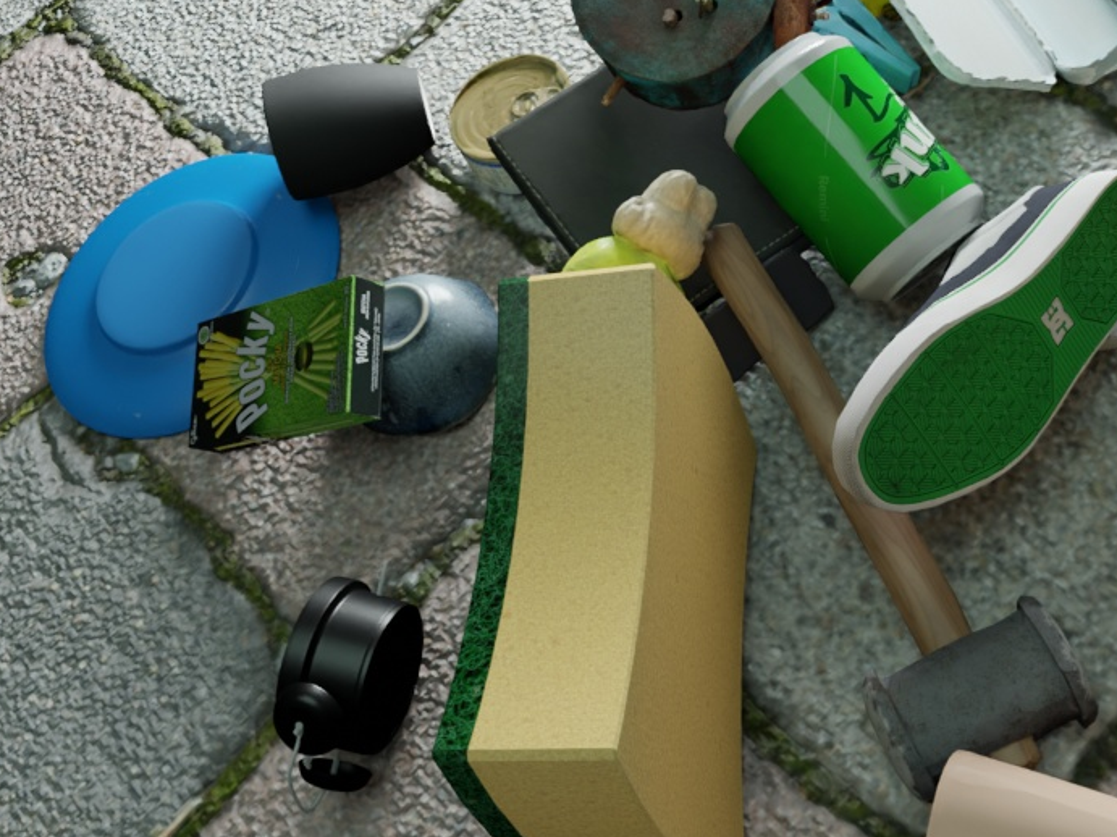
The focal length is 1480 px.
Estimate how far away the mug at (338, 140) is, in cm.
100.4
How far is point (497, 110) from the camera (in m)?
0.947
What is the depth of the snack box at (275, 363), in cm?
88.6
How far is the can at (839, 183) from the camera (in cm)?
81.5
